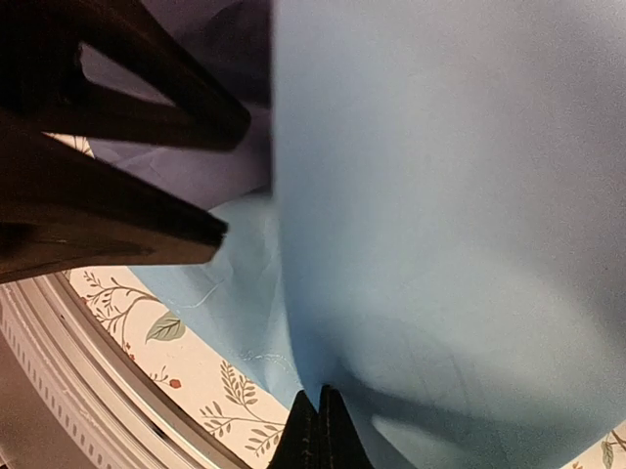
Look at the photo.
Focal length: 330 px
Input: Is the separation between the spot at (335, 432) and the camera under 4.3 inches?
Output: yep
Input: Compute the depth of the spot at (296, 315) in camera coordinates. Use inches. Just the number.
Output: 5.0
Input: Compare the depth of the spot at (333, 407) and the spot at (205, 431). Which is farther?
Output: spot at (205, 431)
